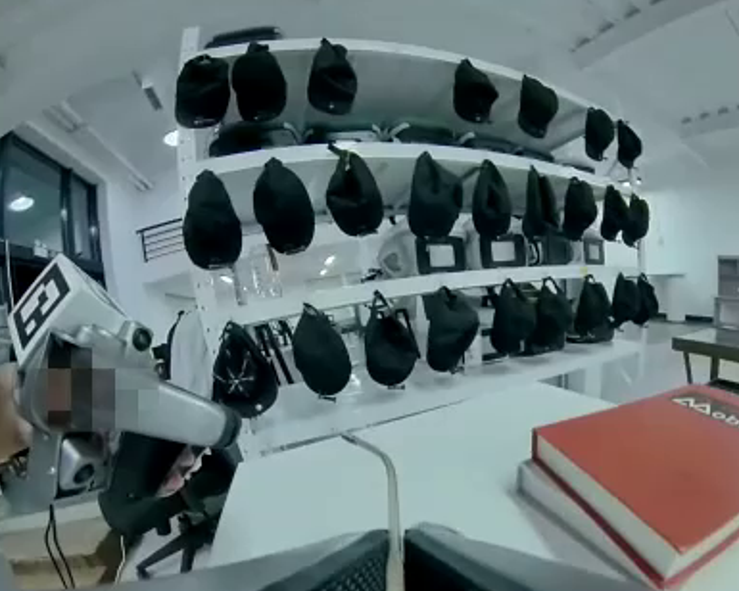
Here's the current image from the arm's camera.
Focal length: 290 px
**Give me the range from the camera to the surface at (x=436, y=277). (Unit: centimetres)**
Roughly 90.4 cm from the viewpoint.

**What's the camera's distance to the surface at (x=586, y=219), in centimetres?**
I'd say 100.8 cm.

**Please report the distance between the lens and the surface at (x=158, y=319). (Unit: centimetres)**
Close to 584.3 cm.

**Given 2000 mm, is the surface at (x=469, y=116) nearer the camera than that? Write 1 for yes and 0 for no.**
1

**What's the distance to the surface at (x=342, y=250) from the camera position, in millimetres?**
6150 mm or so.

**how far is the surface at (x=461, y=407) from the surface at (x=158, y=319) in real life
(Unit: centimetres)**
That's roughly 720.8 cm.

